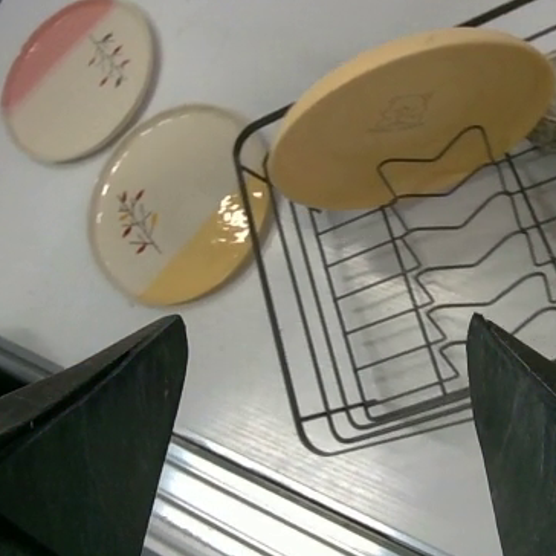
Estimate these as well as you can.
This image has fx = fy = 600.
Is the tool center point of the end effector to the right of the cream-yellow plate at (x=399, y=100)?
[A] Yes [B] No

[B]

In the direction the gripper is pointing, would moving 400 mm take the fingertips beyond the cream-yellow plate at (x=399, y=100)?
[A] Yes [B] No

[A]

